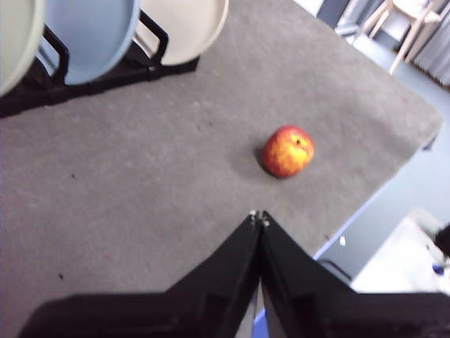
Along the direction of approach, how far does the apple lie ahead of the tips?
363 millimetres
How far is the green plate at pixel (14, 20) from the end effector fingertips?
422 millimetres
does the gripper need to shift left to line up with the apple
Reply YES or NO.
NO
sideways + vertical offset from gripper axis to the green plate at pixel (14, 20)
left: 274 millimetres, then up: 68 millimetres
